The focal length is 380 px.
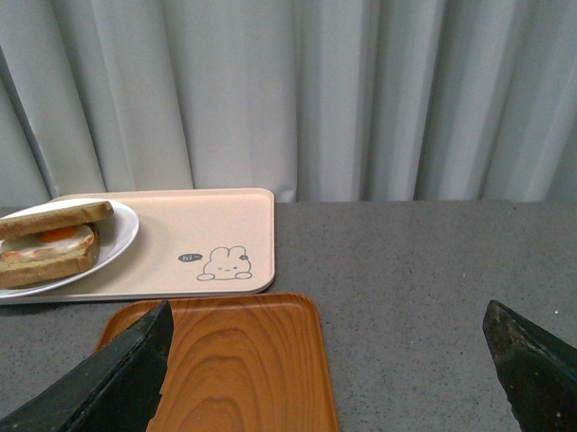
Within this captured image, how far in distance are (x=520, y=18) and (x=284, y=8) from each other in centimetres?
33.4

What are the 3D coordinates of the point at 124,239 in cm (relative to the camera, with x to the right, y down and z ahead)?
(-22.7, 3.2, 52.2)

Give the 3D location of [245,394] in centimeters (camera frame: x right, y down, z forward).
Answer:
(-3.8, 15.8, 32.9)

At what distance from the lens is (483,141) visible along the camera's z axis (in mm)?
620

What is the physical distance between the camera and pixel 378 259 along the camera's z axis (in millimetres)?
507

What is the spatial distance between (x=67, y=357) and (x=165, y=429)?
141 mm

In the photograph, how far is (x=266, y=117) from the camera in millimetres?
591

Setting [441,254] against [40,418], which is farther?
[441,254]

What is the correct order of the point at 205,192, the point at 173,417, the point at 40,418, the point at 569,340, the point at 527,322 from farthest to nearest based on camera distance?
the point at 205,192, the point at 569,340, the point at 173,417, the point at 527,322, the point at 40,418

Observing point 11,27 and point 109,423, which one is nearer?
point 109,423

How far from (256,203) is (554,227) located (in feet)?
1.543

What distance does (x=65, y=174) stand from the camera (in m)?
0.626

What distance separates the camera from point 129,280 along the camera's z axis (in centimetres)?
47.2

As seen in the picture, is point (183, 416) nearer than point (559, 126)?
Yes

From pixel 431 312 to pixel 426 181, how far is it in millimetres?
328

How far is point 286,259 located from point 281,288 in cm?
6.0

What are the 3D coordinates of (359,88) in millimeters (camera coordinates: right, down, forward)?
(106, -192, 572)

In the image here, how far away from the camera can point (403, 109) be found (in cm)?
60.1

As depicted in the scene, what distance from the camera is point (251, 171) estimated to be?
2.107 feet

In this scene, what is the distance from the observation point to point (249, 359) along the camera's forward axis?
361 mm

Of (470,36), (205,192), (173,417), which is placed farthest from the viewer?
(205,192)

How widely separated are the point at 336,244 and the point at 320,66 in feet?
0.872

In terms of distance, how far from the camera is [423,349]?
0.373 meters
